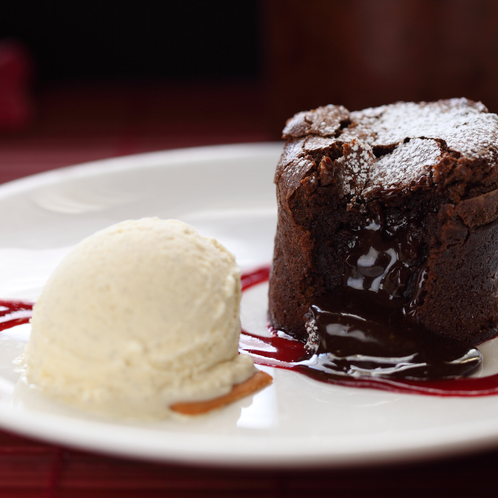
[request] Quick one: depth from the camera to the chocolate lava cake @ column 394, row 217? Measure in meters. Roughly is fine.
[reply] 0.29 m
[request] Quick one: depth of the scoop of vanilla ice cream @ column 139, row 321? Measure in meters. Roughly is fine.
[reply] 0.26 m
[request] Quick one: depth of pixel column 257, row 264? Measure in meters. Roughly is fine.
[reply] 0.35 m
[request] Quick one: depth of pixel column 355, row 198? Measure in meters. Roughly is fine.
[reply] 0.29 m
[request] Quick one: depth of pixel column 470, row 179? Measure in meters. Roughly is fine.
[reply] 0.28 m
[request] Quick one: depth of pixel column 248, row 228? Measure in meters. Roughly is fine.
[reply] 0.37 m
